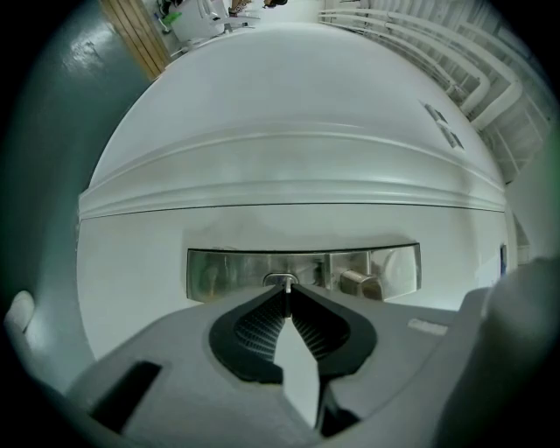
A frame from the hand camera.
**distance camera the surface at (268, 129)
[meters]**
Around 0.159 m.

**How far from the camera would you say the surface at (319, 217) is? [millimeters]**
Depth: 156 mm.

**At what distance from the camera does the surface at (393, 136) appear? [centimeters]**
Close to 15.0 cm.

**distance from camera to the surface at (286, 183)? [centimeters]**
15.7 cm, roughly.

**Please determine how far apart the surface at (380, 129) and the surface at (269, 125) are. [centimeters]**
Roughly 19.3 cm in a straight line.

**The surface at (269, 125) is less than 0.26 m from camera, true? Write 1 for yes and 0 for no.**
1

